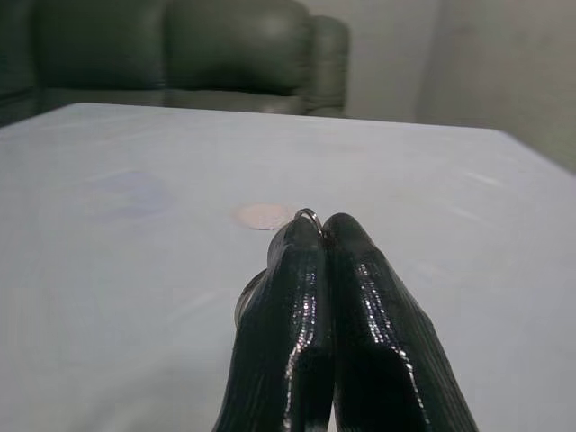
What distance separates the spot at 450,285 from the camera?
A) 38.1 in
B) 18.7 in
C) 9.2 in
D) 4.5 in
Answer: C) 9.2 in
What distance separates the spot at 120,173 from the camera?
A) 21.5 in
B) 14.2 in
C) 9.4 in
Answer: B) 14.2 in
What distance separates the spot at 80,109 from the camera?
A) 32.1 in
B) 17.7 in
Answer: A) 32.1 in
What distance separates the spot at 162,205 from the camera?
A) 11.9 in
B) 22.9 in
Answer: A) 11.9 in
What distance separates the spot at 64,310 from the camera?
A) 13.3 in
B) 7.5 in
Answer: B) 7.5 in
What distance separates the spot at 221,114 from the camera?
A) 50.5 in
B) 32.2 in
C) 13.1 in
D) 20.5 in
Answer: B) 32.2 in
